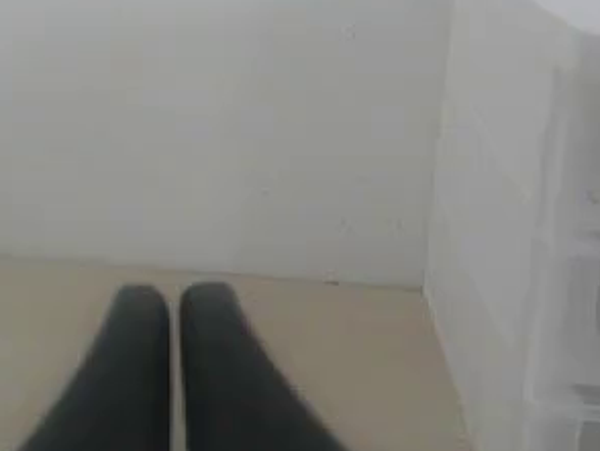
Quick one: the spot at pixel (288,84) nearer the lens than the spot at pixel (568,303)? no
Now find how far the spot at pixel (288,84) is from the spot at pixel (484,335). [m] 0.204 metres or so.
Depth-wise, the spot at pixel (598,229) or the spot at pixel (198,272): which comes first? I'd say the spot at pixel (598,229).
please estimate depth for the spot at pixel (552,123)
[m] Looks like 0.422 metres.
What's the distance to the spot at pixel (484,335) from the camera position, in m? Somewhere near 0.527 metres.
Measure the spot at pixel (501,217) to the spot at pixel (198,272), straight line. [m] Just about 0.256 metres.
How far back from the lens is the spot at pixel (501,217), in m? 0.496 metres, roughly.
